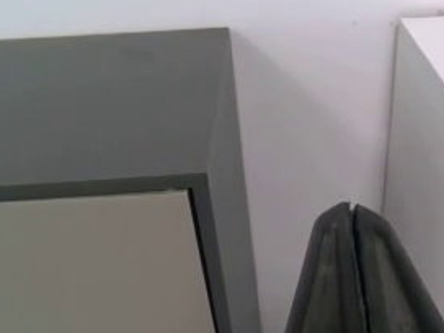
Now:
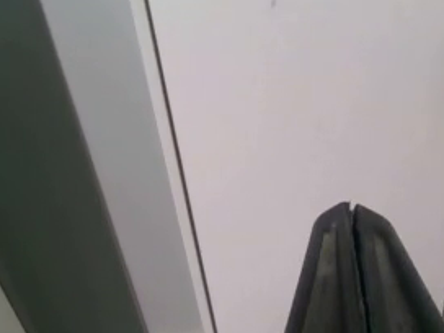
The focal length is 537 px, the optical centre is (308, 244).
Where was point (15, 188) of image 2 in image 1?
out of view
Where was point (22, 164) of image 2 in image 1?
hidden
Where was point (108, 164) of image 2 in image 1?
hidden
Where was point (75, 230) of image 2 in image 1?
out of view
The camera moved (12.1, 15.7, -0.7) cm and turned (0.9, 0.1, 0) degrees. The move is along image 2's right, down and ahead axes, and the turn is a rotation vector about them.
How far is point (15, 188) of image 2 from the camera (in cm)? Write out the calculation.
Same point in image 1: out of view, so can't triangulate
Estimated depth ≈ 54.4 cm
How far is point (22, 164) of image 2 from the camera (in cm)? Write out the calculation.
Same point in image 1: hidden, so can't triangulate
Estimated depth ≈ 55.8 cm
